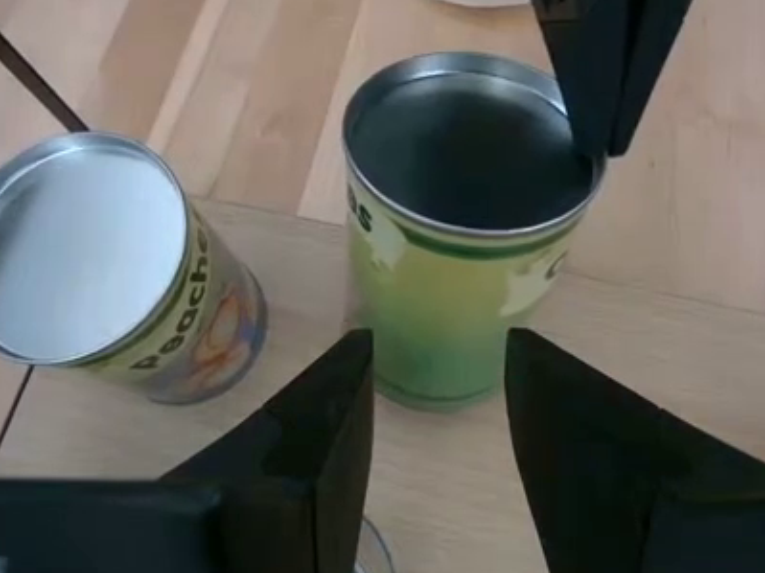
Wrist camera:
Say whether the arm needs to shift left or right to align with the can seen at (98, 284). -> left
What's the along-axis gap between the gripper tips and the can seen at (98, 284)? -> 0.058 m
